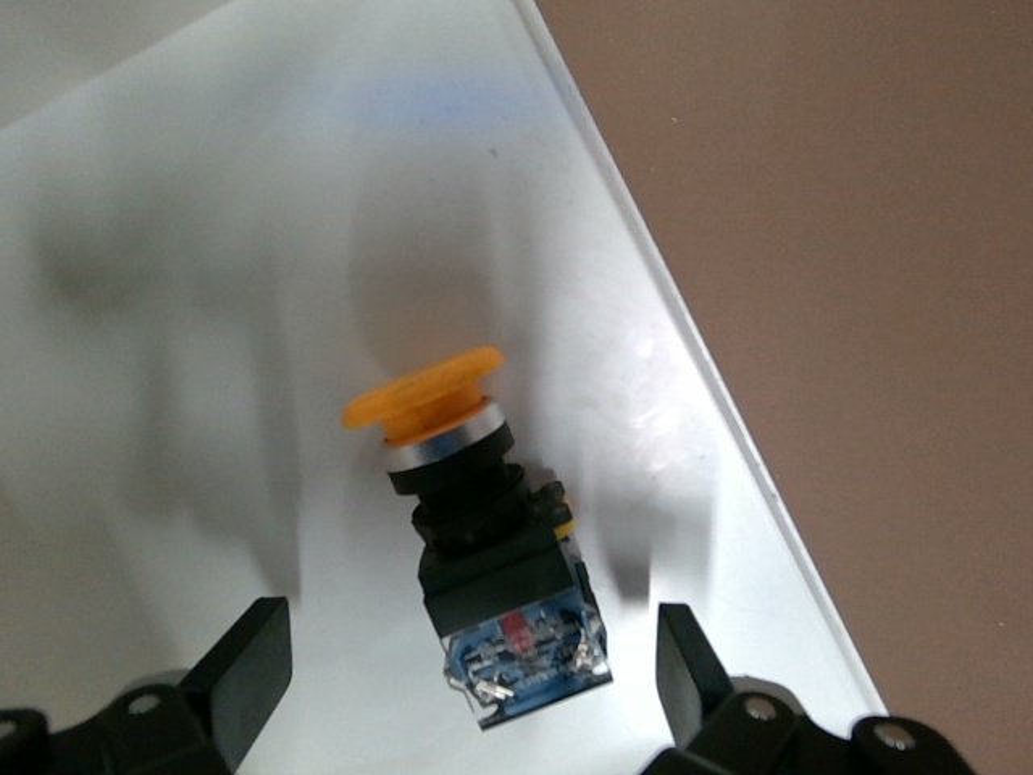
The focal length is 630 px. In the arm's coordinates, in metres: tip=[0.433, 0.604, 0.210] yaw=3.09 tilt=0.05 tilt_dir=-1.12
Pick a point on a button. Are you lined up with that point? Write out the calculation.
Button: at (476, 541)
Spot straight below the gripper: (479, 617)
Gap right in the picture ≈ 0.002 m
Gap up in the picture ≈ 0.027 m
Picture right, in the arm's axes = (cos(yaw), sin(yaw)) = (cos(3.09), sin(3.09)) = (-0.999, 0.052)
Picture up, in the arm's axes = (-sin(yaw), cos(yaw)) = (-0.052, -0.999)
Move = gap right · picture right + gap up · picture up = 0.002 · (-0.999, 0.052) + 0.027 · (-0.052, -0.999) = (-0.003, -0.027) m
Target = tip + move = (0.433, 0.604) + (-0.003, -0.027) = (0.430, 0.577) m
Length of the move = √((-0.003)² + (-0.027)²) = 0.027 m
Lined up (within 0.02 m)? 0.027 ≥ 0.02, so no
